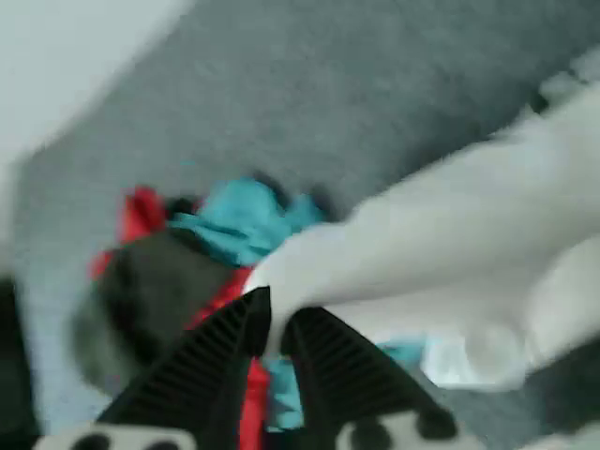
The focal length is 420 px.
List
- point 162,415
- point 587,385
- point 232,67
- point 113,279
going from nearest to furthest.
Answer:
point 162,415 < point 587,385 < point 113,279 < point 232,67

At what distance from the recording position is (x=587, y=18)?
0.258 m

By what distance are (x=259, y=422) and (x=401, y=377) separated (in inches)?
8.11

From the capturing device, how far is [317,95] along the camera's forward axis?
0.350m

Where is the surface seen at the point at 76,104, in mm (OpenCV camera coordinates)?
(-271, -148, 518)

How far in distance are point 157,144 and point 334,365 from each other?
0.394 metres

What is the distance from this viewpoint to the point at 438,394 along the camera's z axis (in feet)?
0.875

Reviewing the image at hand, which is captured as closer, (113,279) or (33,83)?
(113,279)

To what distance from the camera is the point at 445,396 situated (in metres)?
0.264

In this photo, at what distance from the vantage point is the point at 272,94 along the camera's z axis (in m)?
0.374

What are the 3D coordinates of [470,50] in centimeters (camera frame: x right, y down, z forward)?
(11.8, -12.1, 29.2)

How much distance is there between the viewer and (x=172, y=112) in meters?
0.437

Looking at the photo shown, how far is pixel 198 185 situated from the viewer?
1.315 feet

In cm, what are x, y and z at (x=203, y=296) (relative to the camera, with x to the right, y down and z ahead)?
(-6.9, 5.1, 30.8)

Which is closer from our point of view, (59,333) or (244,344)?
(244,344)

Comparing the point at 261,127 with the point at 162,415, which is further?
the point at 261,127

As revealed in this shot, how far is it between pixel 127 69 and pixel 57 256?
0.231 meters

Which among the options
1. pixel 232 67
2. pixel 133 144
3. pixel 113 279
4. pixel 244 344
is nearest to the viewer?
pixel 244 344

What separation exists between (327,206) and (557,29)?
18.8 centimetres

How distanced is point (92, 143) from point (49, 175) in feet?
0.282

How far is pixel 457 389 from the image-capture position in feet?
0.853

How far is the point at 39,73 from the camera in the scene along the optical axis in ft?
1.522

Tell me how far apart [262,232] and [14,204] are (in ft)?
1.407
